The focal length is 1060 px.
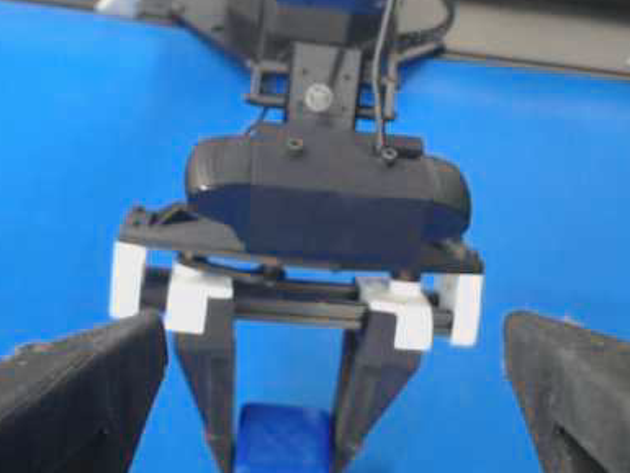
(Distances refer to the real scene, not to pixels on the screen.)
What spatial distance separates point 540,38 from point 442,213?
543 millimetres

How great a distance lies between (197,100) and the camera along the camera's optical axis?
0.712 meters

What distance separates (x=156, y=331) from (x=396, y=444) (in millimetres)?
366

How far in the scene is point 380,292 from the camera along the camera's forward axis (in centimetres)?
39.1

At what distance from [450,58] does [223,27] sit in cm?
16.8

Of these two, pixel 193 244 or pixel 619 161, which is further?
pixel 619 161

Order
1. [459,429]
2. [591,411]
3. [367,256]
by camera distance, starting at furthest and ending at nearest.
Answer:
1. [459,429]
2. [367,256]
3. [591,411]

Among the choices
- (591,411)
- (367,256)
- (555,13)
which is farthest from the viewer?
(555,13)

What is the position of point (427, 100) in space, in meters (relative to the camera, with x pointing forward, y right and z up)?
(0.748, 0.079, 0.095)

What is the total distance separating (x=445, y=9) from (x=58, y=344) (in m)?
0.713

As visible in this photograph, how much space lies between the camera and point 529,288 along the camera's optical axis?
0.607 meters

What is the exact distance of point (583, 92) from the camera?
0.781 m

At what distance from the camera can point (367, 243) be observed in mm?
343

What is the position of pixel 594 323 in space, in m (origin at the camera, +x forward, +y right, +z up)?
(0.591, 0.157, -0.049)

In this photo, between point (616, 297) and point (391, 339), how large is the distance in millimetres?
268

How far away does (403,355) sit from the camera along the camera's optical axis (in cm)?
39.0

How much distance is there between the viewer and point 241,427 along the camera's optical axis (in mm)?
437

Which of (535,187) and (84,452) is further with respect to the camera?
(535,187)

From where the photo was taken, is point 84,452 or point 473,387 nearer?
point 84,452

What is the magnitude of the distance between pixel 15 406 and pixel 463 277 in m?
0.290

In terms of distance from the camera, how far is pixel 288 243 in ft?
1.127

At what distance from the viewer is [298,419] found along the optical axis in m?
0.443

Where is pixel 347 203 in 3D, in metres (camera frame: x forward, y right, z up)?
(0.334, 0.010, 0.010)
